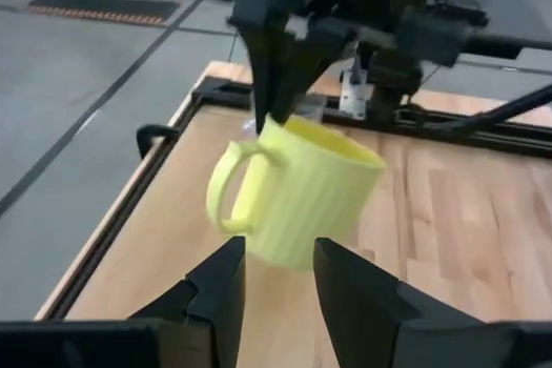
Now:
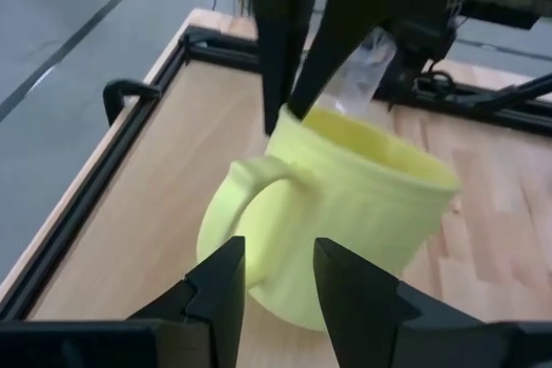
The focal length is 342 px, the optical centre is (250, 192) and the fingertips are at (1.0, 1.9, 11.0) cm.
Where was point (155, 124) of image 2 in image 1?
[171, 160]
